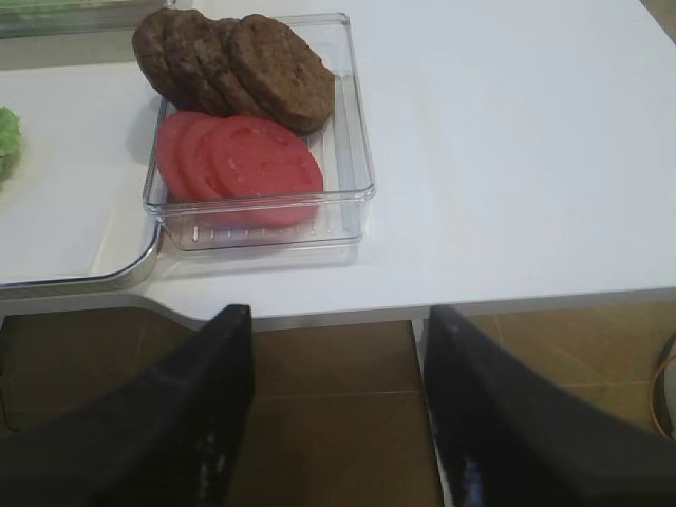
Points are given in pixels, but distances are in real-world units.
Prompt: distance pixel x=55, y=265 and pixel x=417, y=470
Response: approx. 94.8 cm

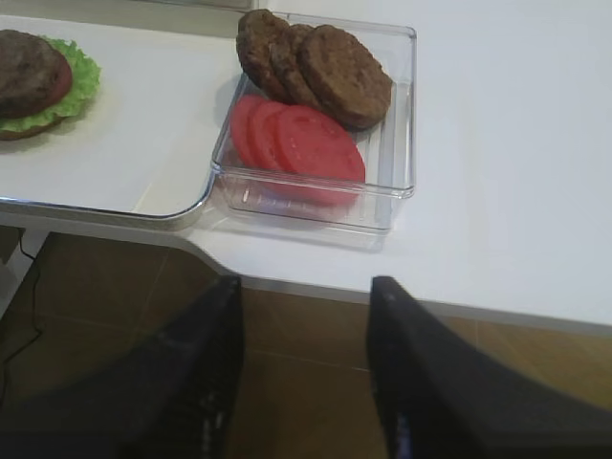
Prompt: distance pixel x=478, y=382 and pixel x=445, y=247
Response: approx. 26.9 cm

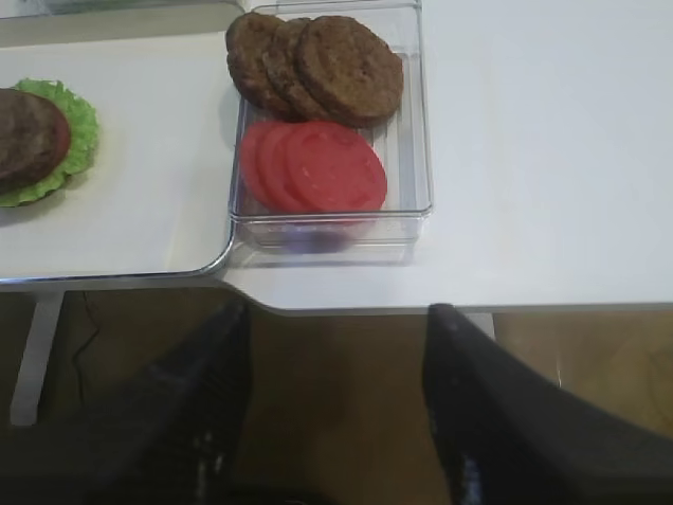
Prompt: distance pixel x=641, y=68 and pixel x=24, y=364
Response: approx. 137.6 cm

